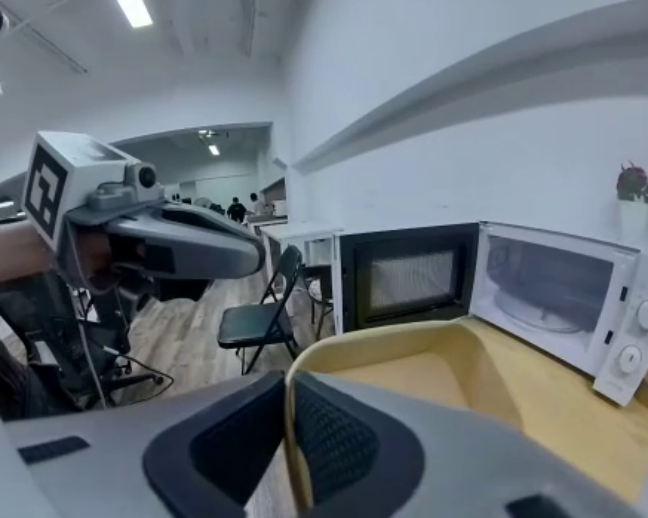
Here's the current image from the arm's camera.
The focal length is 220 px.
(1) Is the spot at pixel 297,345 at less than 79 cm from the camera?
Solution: No.
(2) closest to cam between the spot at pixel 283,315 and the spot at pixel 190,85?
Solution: spot at pixel 283,315
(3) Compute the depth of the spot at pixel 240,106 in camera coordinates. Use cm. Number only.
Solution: 262
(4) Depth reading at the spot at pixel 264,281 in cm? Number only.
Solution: 295
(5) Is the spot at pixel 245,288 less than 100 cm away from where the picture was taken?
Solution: No.
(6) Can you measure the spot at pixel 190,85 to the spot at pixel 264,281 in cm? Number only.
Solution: 297
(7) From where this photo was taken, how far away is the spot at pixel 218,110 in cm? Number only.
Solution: 253
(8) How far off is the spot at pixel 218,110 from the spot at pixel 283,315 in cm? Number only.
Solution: 295
